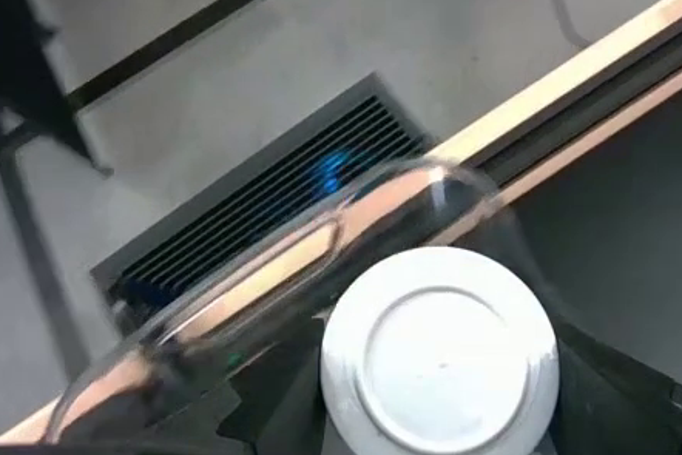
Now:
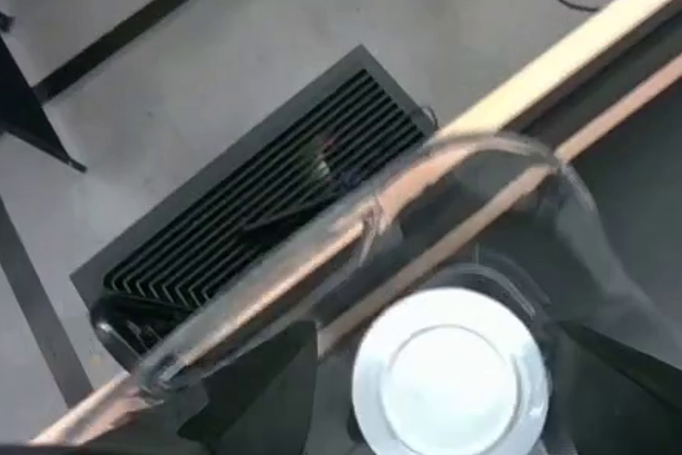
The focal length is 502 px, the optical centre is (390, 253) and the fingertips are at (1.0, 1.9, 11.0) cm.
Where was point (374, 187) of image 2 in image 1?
[338, 202]
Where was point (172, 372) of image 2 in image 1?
[161, 340]
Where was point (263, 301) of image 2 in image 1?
[243, 286]
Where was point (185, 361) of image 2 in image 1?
[174, 332]
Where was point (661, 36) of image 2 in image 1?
[627, 77]
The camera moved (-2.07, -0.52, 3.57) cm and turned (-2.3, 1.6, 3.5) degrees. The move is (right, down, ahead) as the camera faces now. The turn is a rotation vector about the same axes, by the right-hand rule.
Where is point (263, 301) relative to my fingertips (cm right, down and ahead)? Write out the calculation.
Match in image 1: (243, 286)
Lens distortion: small
With the camera's turn undone = (243, 286) rotated by (2.3, -1.6, -3.5) degrees = (230, 275)
Disparity in x = 230 − 263 = -33 px
Pixels from centre = 230 − 390 = -160 px
Depth = (focal length × move right − pixels from centre × move ahead) ÷ disparity = (502 × (-2.07) − (-160) × 3.57) ÷ (-33) = (-1039.14 − (-571.2)) ÷ (-33) = -467.94 ÷ (-33) = 14.2 cm
Right of the camera = (x − centre x) × depth ÷ focal length = (263 − 390) × 14.2 ÷ 502 = -3.6 cm
Down from the camera = (y − centre y) × depth ÷ focal length = (301 − 253) × 14.2 ÷ 502 = 1.4 cm
Offset = (right, down, depth) − fingertips = (-3.6, 1.4, 14.2) − (1.0, 1.9, 11.0) = (-4.6, -0.5, 3.2) cm
Is that point where the fingertips would close? no
